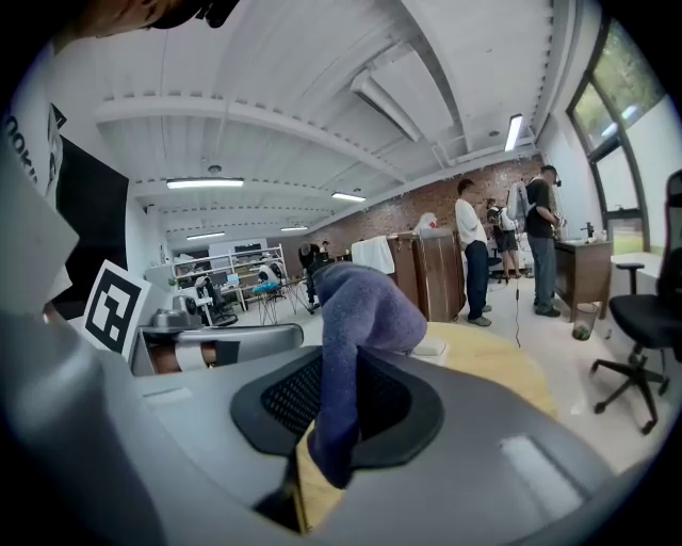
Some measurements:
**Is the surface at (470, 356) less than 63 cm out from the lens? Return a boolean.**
True

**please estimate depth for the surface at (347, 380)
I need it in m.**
0.080 m.

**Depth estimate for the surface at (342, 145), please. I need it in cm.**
224.5 cm.

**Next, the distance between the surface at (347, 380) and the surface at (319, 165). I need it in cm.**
354.2 cm.

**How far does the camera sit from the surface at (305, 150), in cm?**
235.1 cm.

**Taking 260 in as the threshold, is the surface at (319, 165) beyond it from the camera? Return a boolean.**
False

